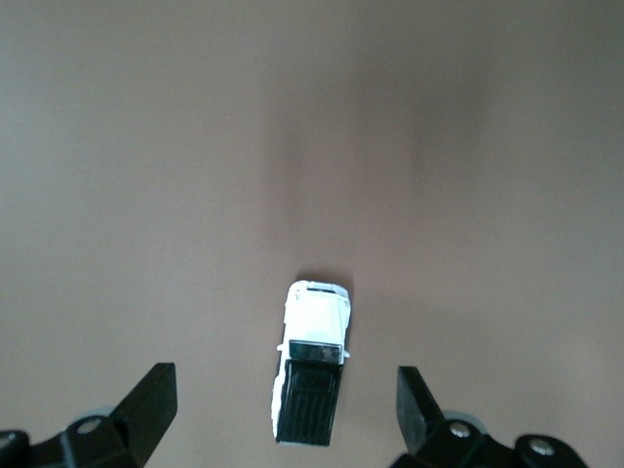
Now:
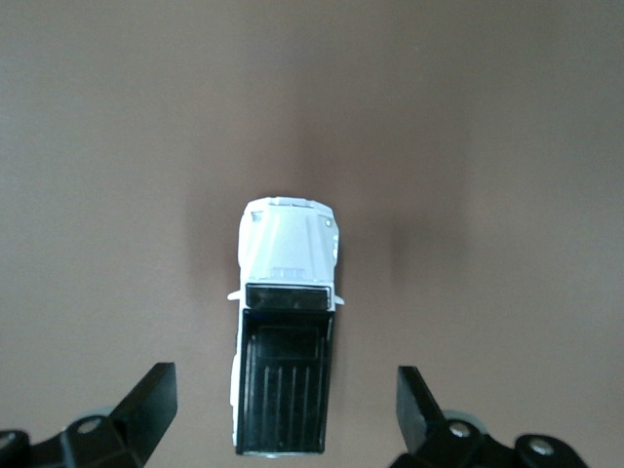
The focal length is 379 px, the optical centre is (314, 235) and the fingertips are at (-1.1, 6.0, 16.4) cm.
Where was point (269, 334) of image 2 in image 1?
[302, 375]
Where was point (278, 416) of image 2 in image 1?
[302, 423]
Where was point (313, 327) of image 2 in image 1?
[329, 373]
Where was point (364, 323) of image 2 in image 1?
[365, 361]
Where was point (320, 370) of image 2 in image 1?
[331, 399]
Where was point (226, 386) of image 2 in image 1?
[269, 395]
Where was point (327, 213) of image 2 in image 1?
[344, 297]
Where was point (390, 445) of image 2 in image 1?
[373, 441]
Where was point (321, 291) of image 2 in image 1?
[335, 347]
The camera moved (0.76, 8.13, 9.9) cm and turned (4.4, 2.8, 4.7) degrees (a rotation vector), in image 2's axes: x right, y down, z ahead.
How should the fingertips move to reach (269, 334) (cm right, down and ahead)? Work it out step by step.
In image 1: (302, 375)
Lens distortion: small
Without the rotation = (302, 375) rotated by (-4.4, -2.8, -4.7) degrees = (296, 411)
Shift in y = 411 - 334 = 77 px
Pixels from centre = 411 - 235 = 176 px
Depth = (focal length × move down - pixels from centre × move ahead) / shift = (379 × 8.13 - 176 × 9.9) / 77 = (3081.27 - 1742.4) / 77 = 1338.87 / 77 = 17.4 cm
Right of the camera = (x - centre x) × depth / focal length = (269 - 314) × 17.4 / 379 = -2.1 cm
Down from the camera = (y - centre y) × depth / focal length = (334 - 235) × 17.4 / 379 = 4.5 cm
Offset = (right, down, depth) - fingertips = (-2.1, 4.5, 17.4) - (-1.1, 6.0, 16.4) = (-1.0, -1.5, 1.0) cm
Between the fingers? maybe
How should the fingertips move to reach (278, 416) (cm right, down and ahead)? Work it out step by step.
In image 1: (302, 423)
Lens distortion: small
Without the rotation = (302, 423) rotated by (-4.4, -2.8, -4.7) degrees = (300, 462)
Shift in y = 462 - 416 = 46 px
Pixels from centre = 462 - 235 = 227 px
Depth = (focal length × move down - pixels from centre × move ahead) / shift = (379 × 8.13 - 227 × 9.9) / 46 = (3081.27 - 2247.3) / 46 = 833.97 / 46 = 18.1 cm
Right of the camera = (x - centre x) × depth / focal length = (278 - 314) × 18.1 / 379 = -1.7 cm
Down from the camera = (y - centre y) × depth / focal length = (416 - 235) × 18.1 / 379 = 8.6 cm
Offset = (right, down, depth) - fingertips = (-1.7, 8.6, 18.1) - (-1.1, 6.0, 16.4) = (-0.6, 2.6, 1.7) cm
Between the fingers? no
